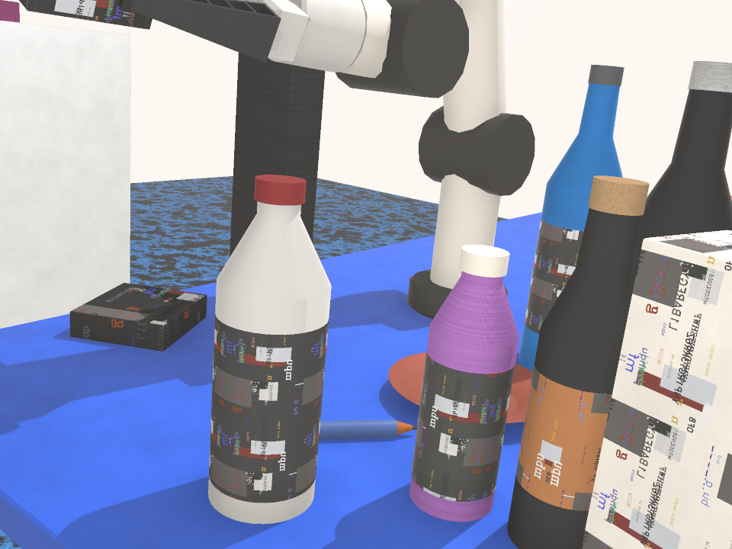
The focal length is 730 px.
Is the bottle at (x=268, y=363) nearer than 0.9 m to the camera or not? yes
At what distance from the camera does pixel (x=55, y=150) appear? Use metres. 1.689 m
Depth of pixel (x=429, y=495) from the viewer? Use metres. 0.477 m
What's the distance to the box at (x=139, y=316) from the camera position? Use metres. 0.707 m
Where along the depth axis is pixel (x=728, y=438), counting from the camera? Use metres. 0.300 m
